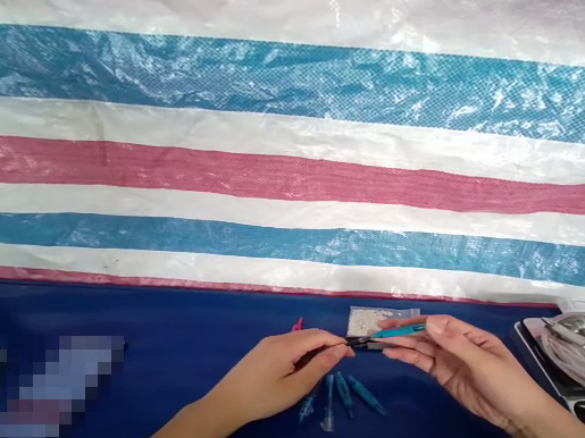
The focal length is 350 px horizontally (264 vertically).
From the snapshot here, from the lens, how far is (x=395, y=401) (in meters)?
0.339

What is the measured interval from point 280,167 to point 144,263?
1.005 feet

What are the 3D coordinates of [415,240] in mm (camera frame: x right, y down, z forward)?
(172, 39, 476)

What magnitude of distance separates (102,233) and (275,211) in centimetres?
27.1

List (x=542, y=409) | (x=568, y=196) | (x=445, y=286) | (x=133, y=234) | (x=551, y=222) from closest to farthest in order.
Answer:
(x=542, y=409) → (x=568, y=196) → (x=551, y=222) → (x=445, y=286) → (x=133, y=234)

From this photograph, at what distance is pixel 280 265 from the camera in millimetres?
535

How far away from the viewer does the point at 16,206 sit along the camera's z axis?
527 mm

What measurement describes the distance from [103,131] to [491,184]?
1.431 ft

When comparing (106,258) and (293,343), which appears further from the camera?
(106,258)

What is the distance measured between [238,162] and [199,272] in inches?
9.70

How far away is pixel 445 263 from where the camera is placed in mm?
481

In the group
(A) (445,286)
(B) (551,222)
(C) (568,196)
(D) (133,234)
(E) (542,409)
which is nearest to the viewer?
(E) (542,409)

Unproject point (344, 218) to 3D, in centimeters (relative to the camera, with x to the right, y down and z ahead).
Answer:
(7.0, 0.0, 47.0)

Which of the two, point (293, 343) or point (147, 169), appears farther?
point (147, 169)

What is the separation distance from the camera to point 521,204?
39.5cm

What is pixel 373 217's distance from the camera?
0.465 meters

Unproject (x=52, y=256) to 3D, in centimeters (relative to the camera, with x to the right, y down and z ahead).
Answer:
(-35.7, 8.0, 58.4)

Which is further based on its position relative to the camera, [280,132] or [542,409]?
[280,132]

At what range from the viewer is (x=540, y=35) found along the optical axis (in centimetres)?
30.8

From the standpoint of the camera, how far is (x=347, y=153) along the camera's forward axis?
393 millimetres

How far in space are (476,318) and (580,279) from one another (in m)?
0.160

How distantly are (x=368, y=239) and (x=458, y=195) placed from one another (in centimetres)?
14.2

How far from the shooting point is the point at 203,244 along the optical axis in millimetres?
547
